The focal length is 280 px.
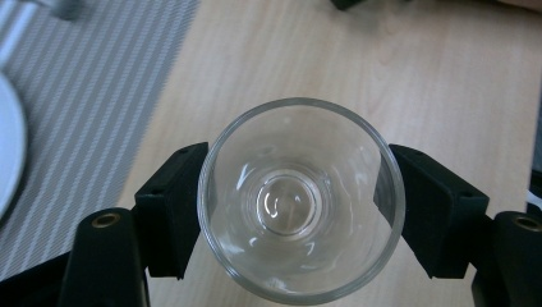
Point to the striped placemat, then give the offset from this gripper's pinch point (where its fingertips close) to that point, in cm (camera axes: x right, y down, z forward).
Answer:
[82,96], offset (-17.4, -5.7, 12.7)

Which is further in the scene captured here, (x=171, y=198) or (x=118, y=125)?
(x=118, y=125)

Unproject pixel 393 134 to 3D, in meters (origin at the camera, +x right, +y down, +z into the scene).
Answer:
(0.097, -0.015, 0.221)

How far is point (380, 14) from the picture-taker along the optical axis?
9.61 inches

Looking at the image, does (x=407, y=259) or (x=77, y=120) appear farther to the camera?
(x=77, y=120)

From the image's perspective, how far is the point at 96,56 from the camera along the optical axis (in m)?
0.25

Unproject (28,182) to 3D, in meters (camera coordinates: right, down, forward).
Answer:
(-0.199, 0.023, 0.225)

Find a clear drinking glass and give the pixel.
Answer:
[301, 197]

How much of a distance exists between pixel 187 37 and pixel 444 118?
22.9cm

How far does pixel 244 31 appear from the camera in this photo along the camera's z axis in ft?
0.81

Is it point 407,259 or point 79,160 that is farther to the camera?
point 79,160

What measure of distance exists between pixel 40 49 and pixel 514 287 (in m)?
0.35

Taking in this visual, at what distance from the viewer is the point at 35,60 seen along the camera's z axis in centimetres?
25.1

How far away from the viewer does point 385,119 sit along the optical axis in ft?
0.73

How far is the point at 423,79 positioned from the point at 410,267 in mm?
149

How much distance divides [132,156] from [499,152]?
0.29m

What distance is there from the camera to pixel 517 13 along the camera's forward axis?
0.24 meters

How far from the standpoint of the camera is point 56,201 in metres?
0.22

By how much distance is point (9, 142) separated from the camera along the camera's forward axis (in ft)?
0.72
